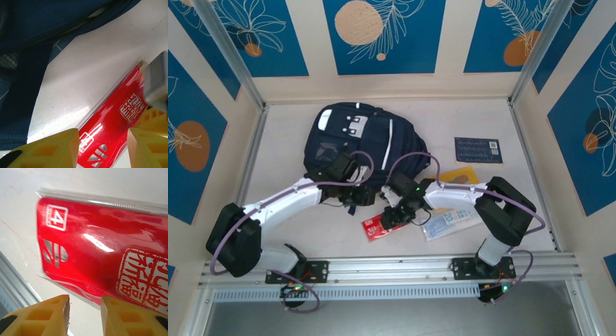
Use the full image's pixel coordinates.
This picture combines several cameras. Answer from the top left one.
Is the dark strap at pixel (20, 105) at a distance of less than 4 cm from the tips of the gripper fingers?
no
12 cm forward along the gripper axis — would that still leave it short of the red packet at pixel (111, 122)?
no
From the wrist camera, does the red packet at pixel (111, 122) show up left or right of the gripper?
right
